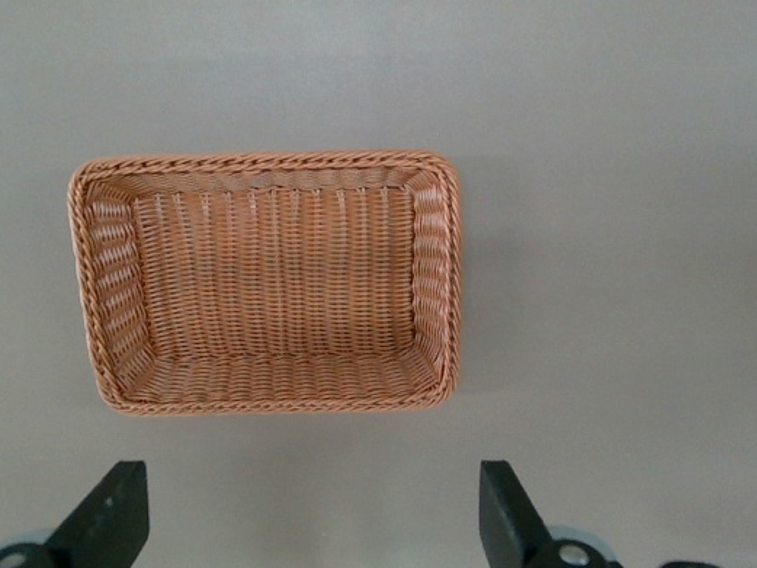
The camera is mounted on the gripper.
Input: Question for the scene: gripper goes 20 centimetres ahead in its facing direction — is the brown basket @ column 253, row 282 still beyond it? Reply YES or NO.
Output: YES
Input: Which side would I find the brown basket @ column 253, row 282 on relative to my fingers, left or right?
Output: left
